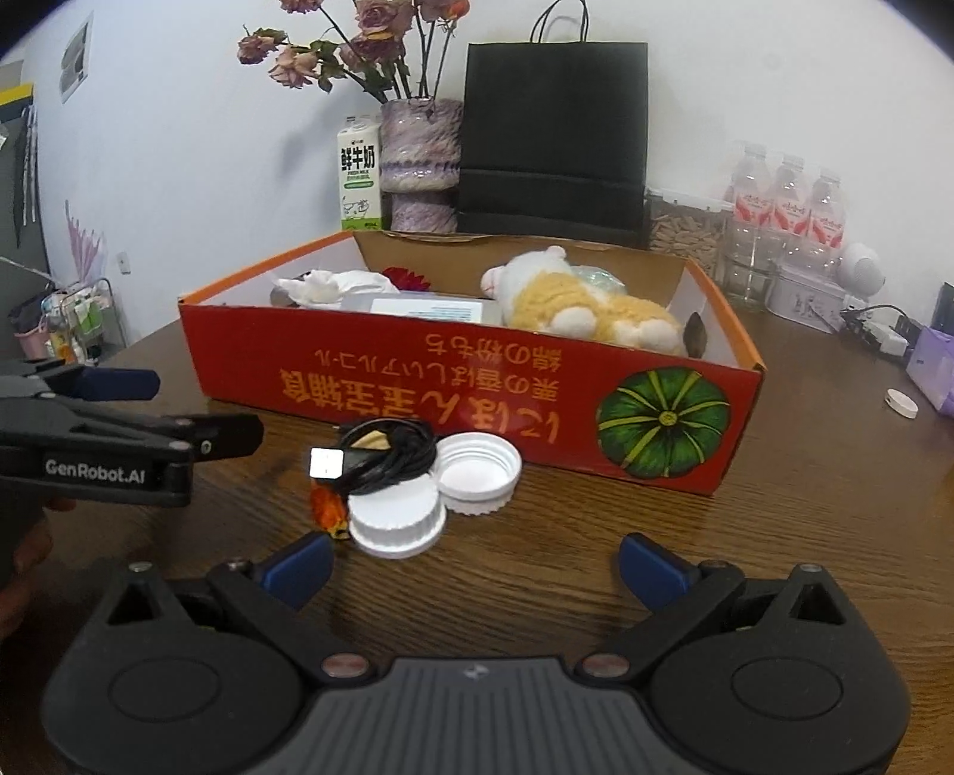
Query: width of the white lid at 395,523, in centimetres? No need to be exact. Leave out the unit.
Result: 4
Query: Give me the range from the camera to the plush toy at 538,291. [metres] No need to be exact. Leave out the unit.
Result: 0.23
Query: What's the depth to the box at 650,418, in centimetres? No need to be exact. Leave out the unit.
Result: 18
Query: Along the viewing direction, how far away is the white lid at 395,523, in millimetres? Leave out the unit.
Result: 166
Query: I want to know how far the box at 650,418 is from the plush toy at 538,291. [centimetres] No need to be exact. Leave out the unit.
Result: 10
